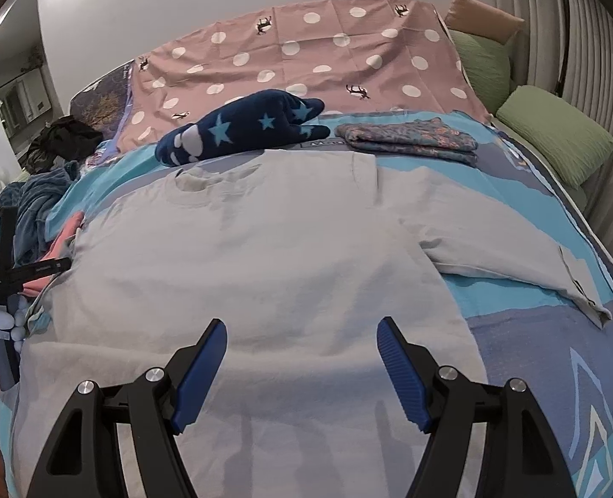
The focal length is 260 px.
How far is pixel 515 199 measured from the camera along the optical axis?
294 mm

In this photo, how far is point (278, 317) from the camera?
0.178m

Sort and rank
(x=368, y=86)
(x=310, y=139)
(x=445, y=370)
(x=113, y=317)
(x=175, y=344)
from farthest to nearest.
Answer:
(x=368, y=86), (x=310, y=139), (x=113, y=317), (x=175, y=344), (x=445, y=370)

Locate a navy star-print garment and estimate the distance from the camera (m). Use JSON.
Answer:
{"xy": [239, 127], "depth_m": 0.390}

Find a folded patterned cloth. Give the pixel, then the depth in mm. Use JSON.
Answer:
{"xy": [412, 140], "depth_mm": 336}

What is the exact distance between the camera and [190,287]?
206 millimetres

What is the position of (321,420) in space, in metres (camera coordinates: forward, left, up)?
(0.126, -0.009, -0.098)

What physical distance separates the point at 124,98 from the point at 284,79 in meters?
0.802

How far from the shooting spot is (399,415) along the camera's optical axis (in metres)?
0.122

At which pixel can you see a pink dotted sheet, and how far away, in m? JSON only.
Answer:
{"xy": [306, 55], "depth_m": 0.803}

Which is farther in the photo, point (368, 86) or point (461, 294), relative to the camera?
point (368, 86)

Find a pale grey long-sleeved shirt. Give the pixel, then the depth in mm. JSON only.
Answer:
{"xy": [243, 250], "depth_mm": 231}

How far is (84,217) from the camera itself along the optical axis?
0.524 meters

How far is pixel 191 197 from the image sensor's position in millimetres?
310

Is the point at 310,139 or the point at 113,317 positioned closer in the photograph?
the point at 113,317

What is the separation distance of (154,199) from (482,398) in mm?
406

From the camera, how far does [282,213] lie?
0.261 m

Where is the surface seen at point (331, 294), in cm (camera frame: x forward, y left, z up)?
(18.4, -1.8, -3.2)

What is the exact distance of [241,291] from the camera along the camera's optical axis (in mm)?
197

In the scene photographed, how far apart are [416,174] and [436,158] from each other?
0.321ft

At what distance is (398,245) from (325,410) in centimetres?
13.3
